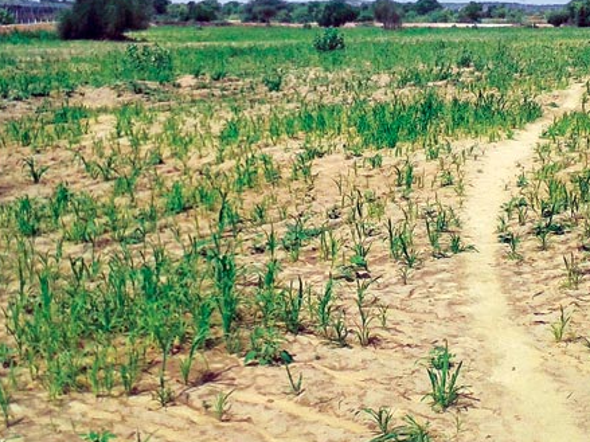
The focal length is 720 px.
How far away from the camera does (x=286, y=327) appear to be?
4.77m

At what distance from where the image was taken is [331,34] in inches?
1120

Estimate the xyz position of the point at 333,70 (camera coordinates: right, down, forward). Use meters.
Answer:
(1.08, -4.18, 19.94)

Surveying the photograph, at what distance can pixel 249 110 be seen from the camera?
1328cm

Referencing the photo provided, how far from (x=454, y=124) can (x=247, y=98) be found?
229 inches

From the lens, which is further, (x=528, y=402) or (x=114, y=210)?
(x=114, y=210)

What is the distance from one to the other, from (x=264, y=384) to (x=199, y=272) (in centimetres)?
179

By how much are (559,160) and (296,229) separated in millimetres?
3506

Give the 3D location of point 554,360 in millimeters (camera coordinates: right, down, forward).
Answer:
(1534, 826, 4225)

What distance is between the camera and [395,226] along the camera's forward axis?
22.0 ft

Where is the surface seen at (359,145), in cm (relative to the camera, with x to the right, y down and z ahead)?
(85, -99, 946)

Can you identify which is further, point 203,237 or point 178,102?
point 178,102

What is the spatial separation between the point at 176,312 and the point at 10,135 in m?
7.49

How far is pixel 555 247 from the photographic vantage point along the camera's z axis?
231 inches

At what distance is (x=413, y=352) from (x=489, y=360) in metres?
0.46

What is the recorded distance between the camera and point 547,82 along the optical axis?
15.6 m

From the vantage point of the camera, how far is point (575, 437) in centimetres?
350

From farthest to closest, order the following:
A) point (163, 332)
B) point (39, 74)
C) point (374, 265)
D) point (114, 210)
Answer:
point (39, 74) → point (114, 210) → point (374, 265) → point (163, 332)

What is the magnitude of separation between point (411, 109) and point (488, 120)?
131 centimetres

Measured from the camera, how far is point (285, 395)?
401 cm

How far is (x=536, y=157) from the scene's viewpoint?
27.9 ft

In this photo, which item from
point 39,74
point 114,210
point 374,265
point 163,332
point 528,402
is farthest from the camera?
point 39,74

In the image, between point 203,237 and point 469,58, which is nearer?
point 203,237
